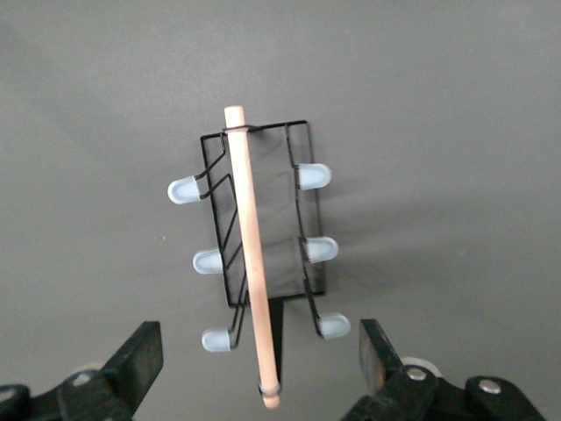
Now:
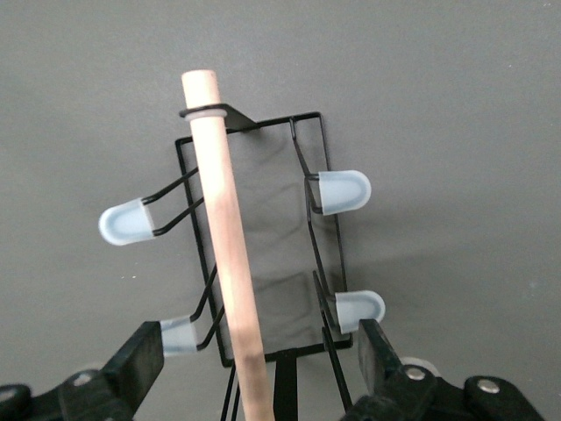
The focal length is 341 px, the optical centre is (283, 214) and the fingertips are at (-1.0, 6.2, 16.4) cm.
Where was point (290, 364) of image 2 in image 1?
[279, 305]
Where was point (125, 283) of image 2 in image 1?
[157, 243]
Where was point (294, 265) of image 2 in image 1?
[285, 232]
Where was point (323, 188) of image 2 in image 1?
[301, 174]
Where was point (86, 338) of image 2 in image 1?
[126, 285]
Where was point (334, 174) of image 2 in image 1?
[309, 165]
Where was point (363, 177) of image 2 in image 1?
[327, 169]
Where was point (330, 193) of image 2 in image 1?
[305, 177]
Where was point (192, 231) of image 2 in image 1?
[210, 205]
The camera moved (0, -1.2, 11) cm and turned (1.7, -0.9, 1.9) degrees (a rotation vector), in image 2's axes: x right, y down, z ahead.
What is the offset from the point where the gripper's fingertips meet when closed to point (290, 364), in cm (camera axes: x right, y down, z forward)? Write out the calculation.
Same point in image 1: (279, 305)
Lens distortion: small
With the camera's turn undone = (279, 305) rotated by (-1.7, 0.9, -1.9) degrees = (288, 316)
Shift in y = 316 − 364 = -48 px
Pixels from centre = 316 − 214 = 102 px
Depth = (focal length × move down − pixels from centre × move ahead) ÷ shift = (341 × (-1.2) − 102 × 11) ÷ (-48) = (-409.2 − 1122) ÷ (-48) = -1531.2 ÷ (-48) = 31.9 cm
Right of the camera = (x − centre x) × depth ÷ focal length = (290 − 283) × 31.9 ÷ 341 = 0.7 cm
Down from the camera = (y − centre y) × depth ÷ focal length = (364 − 214) × 31.9 ÷ 341 = 14.0 cm
From the fingertips = (right, down, depth) − fingertips = (0.7, 14.0, 31.9) − (-1.0, 6.2, 16.4) = (1.7, 7.8, 15.5) cm
Between the fingers? no
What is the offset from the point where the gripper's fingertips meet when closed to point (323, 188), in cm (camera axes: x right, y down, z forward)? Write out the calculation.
Same point in image 1: (301, 174)
Lens distortion: small, but the parallax is too slight for a reliable depth
Depth by eye ≈ 16.1 cm
Right of the camera = (x − centre x) × depth ÷ focal length = (323 − 283) × 16.1 ÷ 341 = 1.9 cm
Down from the camera = (y − centre y) × depth ÷ focal length = (188 − 214) × 16.1 ÷ 341 = -1.2 cm
From the fingertips = (right, down, depth) − fingertips = (1.9, -1.2, 16.1) − (-1.0, 6.2, 16.4) = (2.9, -7.4, -0.3) cm
Between the fingers? no
